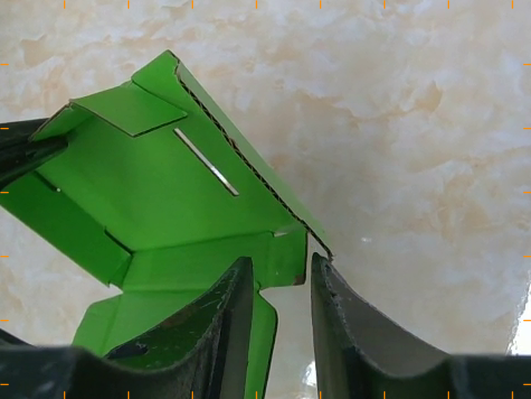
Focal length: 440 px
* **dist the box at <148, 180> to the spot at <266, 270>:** 7 cm
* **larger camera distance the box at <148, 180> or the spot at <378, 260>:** the spot at <378, 260>
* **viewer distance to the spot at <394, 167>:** 29 cm
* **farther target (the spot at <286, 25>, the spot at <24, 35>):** the spot at <24, 35>
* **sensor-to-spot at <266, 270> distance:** 18 cm
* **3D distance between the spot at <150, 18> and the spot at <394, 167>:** 24 cm
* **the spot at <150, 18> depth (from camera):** 37 cm
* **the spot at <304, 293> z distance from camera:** 30 cm
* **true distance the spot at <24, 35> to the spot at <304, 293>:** 35 cm
